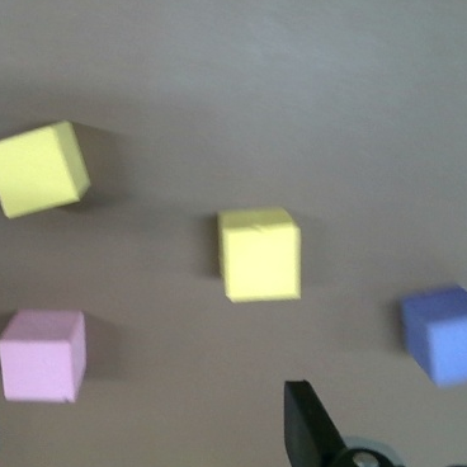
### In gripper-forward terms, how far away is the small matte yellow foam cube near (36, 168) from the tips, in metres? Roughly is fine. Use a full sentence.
Measured along the approach axis, the fingertips are short of the small matte yellow foam cube near (36, 168) by 0.23 metres.

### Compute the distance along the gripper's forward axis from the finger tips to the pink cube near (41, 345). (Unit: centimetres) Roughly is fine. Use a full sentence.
Only counting the approach direction, the pink cube near (41, 345) is forward of the fingertip plane by 25 centimetres.

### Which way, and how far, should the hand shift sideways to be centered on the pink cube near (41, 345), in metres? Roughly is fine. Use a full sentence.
Lining my fingers up with the pink cube near (41, 345) takes a sideways move of 0.10 metres left.

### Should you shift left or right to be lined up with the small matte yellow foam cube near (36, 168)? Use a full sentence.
The small matte yellow foam cube near (36, 168) lies to the gripper's left.

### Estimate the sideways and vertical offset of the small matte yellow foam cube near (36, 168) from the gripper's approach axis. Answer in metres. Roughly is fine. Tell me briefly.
Shift 0.09 metres left and 0.07 metres up.

